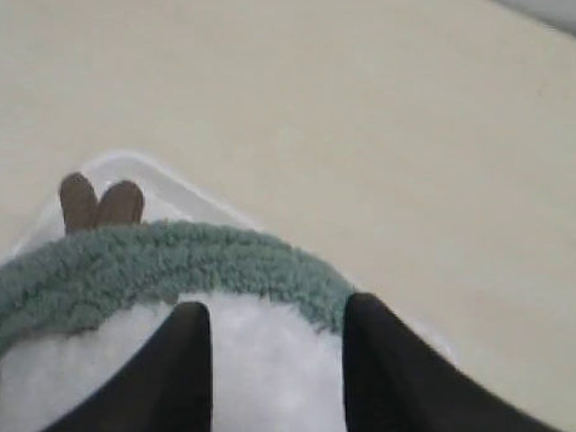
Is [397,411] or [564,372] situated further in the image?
[564,372]

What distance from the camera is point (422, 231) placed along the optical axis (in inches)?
15.74

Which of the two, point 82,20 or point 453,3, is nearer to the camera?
point 82,20

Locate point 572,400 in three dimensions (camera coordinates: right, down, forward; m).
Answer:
(0.171, 0.111, 0.389)

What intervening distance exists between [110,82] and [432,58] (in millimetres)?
226

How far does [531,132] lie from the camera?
0.444 m

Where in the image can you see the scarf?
(142, 267)

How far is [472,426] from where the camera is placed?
7.2 centimetres

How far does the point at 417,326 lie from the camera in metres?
0.378

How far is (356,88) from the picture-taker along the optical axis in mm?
421

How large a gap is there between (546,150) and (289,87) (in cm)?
18.5

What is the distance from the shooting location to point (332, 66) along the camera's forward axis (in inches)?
16.63

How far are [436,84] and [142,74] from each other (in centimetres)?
20.4

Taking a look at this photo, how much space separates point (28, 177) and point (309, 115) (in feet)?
0.588

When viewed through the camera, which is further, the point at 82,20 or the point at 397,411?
the point at 82,20

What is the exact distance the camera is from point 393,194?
15.86 inches

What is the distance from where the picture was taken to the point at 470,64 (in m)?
0.452

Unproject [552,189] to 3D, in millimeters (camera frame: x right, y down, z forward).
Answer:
(179, -18, 433)
